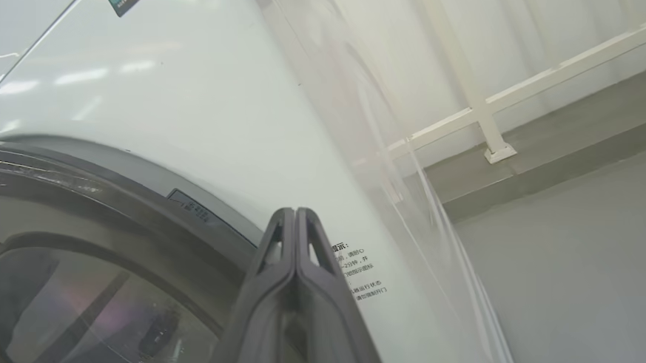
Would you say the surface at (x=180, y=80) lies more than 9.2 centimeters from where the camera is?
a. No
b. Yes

b. Yes

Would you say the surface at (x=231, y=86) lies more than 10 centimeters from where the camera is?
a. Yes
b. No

a. Yes

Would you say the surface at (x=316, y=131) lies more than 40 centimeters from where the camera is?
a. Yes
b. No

b. No

